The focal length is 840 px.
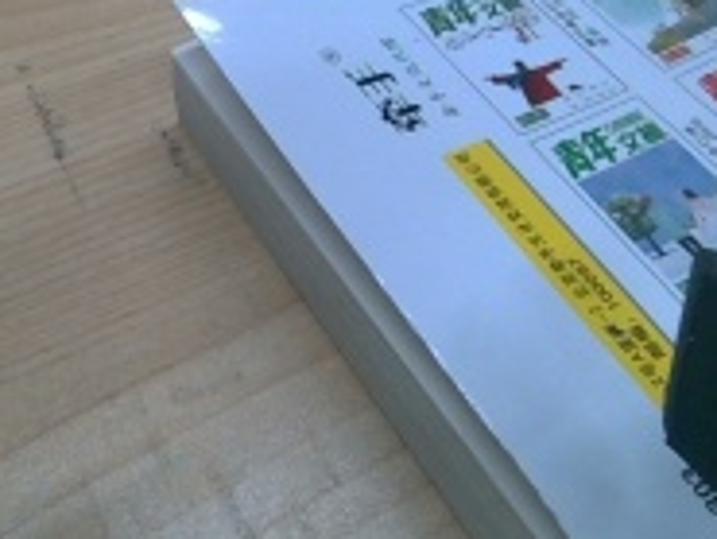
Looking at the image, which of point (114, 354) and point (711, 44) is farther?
point (711, 44)

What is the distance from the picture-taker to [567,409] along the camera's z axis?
0.119 metres

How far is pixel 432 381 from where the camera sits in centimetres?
12.3

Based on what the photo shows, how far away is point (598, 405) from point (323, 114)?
5.9 cm

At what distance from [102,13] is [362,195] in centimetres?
9.1

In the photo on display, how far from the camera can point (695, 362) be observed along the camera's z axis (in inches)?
3.66

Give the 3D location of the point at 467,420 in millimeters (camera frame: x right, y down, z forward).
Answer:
(14, 20, 120)

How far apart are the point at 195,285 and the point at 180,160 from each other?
0.094 ft

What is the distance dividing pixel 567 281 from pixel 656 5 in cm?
6.8

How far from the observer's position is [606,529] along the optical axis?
0.366 feet

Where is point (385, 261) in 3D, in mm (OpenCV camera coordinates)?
(3, -1, 125)

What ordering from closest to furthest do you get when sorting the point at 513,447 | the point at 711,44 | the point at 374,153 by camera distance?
the point at 513,447 → the point at 374,153 → the point at 711,44

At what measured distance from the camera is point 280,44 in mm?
145

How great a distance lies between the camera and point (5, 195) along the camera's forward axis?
0.154 meters

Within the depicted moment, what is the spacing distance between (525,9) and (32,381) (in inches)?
4.41

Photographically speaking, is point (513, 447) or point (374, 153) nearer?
point (513, 447)

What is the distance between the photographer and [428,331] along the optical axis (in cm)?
12.0

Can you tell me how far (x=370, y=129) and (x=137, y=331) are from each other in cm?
5.2

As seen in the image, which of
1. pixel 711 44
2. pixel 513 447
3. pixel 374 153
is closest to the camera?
pixel 513 447

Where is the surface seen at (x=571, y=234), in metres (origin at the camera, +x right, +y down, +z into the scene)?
(0.031, -0.005, 0.136)

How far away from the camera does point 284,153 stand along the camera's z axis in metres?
0.131

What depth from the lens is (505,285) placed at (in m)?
0.128

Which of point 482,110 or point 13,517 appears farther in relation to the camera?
point 482,110
